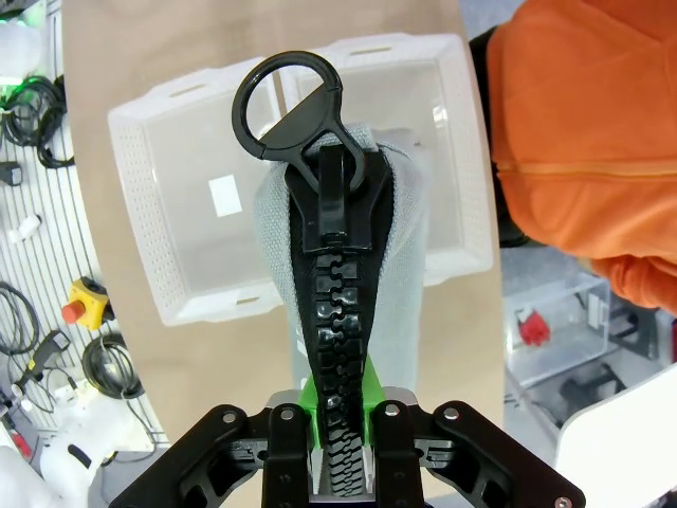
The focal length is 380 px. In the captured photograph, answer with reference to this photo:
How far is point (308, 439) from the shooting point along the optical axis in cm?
9.6

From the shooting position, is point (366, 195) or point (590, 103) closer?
point (366, 195)

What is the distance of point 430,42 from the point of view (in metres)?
0.390

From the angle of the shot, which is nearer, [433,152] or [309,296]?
[309,296]

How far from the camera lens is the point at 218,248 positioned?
51.0 centimetres

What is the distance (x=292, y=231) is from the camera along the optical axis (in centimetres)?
11.0

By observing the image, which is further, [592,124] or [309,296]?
[592,124]

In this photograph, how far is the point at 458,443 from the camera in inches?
3.67

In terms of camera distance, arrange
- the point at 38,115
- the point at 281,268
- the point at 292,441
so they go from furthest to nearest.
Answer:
1. the point at 38,115
2. the point at 281,268
3. the point at 292,441

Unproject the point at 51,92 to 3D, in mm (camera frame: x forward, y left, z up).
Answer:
(535, 556, 320)

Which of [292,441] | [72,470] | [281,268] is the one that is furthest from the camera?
[72,470]

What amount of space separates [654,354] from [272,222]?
1.688m

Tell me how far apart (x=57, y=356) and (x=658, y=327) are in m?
1.884

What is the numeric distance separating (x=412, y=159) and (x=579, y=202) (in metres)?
0.396

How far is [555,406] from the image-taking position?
1.547m

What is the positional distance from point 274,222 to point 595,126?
40.2 centimetres

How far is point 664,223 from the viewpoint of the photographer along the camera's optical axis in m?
0.306

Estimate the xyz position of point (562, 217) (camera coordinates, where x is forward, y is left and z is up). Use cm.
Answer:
(45.0, -29.3, 5.5)

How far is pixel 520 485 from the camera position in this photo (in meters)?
0.073

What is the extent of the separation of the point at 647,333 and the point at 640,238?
1228 mm

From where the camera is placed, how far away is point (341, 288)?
105mm

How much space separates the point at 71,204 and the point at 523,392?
134.1cm

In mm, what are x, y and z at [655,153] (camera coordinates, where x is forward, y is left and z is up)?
(281, -314, 105)
